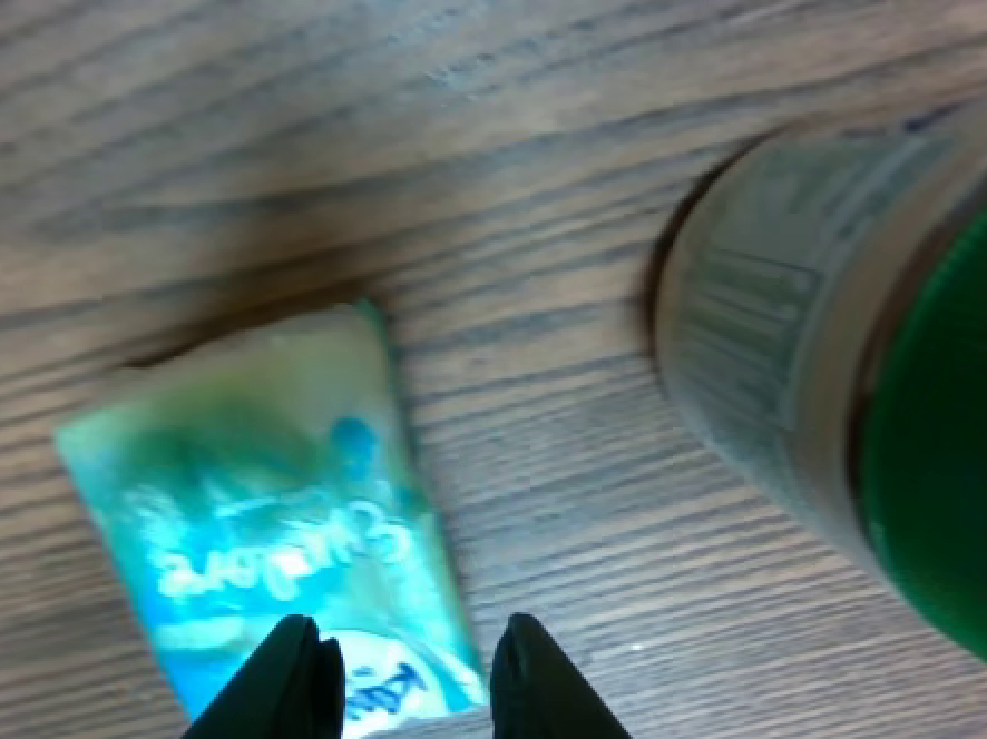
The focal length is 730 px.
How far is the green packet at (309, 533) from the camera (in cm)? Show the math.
Real size ≈ 5.3 cm
Edge pixels: (127, 586), (429, 499)
Apparent size = √((429 - 127)² + (586 - 499)²) = 314 px
Depth = focal length × real size / apparent size = 730 × 5.3 / 314 = 12.3 cm
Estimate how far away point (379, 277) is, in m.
0.131
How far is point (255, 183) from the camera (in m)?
0.125
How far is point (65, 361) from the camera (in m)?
0.133
